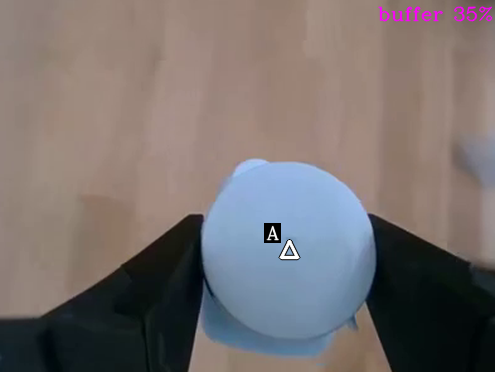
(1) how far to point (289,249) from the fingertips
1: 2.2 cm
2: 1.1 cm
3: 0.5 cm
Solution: 1: 2.2 cm
